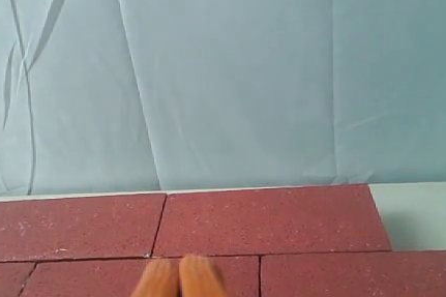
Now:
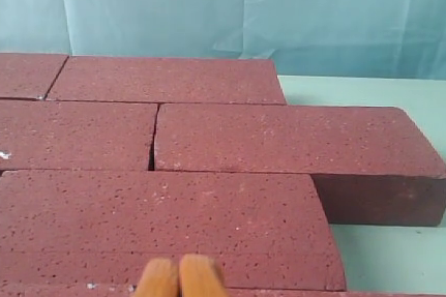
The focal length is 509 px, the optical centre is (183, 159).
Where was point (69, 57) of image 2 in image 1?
[167, 196]
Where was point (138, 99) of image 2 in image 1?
[238, 251]
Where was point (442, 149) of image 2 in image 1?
out of view
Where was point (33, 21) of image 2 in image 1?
[130, 153]
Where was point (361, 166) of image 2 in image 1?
out of view
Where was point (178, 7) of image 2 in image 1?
[265, 131]
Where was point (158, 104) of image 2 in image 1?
[259, 256]
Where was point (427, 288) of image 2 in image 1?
out of view
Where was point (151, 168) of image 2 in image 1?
out of view
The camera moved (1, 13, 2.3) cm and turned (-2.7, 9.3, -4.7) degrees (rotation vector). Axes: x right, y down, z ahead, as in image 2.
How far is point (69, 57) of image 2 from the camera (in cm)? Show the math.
Match in image 1: (167, 196)
Lens distortion: small
Corrected for the turn = (167, 196) rotated by (2.7, -9.3, 4.7) degrees = (81, 168)
Shift in y = 168 − 57 = 111 px
Pixels from centre = 168 − 159 = 9 px
Depth = (focal length × move down − pixels from centre × move ahead) ÷ shift = (509 × 13 − 9 × 2.3) ÷ 111 = (6617 − 20.7) ÷ 111 = 6596.3 ÷ 111 = 59.4 cm
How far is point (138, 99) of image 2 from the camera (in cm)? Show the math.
Match in image 1: (238, 251)
Lens distortion: small
Corrected for the turn = (238, 251) rotated by (2.7, -9.3, 4.7) degrees = (148, 227)
Shift in y = 227 − 99 = 128 px
Pixels from centre = 227 − 159 = 68 px
Depth = (focal length × move down − pixels from centre × move ahead) ÷ shift = (509 × 13 − 68 × 2.3) ÷ 128 = (6617 − 156.4) ÷ 128 = 6460.6 ÷ 128 = 50.5 cm
